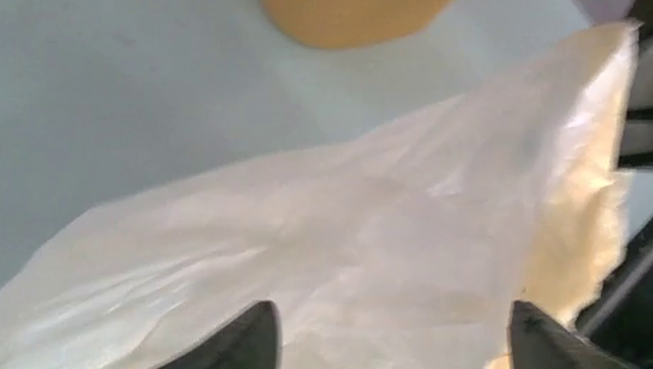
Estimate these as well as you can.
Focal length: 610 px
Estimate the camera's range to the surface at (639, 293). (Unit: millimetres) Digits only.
602
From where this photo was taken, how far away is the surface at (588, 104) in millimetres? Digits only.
240
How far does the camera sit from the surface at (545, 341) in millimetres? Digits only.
107
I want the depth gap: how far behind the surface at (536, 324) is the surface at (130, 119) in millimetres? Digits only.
405
